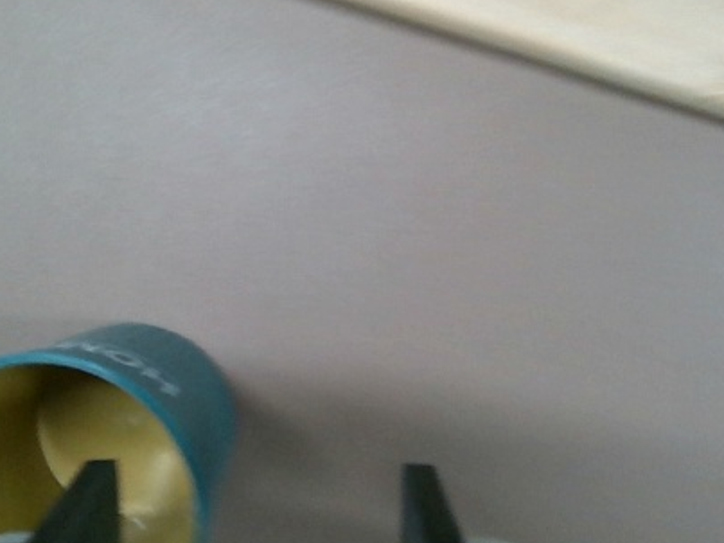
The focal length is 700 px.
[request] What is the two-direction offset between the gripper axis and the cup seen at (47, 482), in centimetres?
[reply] It's 8.7 centimeters to the left and 4.1 centimeters down in the gripper's frame.
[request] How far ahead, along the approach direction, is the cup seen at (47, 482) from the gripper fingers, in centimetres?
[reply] 9.2 centimeters in the pointing direction.
